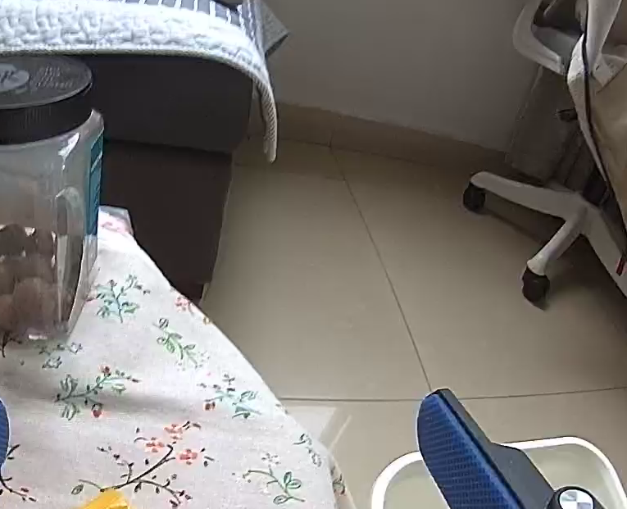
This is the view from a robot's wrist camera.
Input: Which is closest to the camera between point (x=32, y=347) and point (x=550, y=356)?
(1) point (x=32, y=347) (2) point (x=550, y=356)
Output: 1
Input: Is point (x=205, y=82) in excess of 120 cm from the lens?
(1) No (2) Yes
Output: 1
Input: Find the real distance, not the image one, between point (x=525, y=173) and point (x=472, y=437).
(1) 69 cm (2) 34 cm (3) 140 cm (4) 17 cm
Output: 3
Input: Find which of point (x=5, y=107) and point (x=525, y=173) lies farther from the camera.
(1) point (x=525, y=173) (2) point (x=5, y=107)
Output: 1
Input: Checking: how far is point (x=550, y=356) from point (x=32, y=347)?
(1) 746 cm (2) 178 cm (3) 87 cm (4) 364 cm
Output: 3
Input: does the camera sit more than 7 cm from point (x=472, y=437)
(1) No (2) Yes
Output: 2
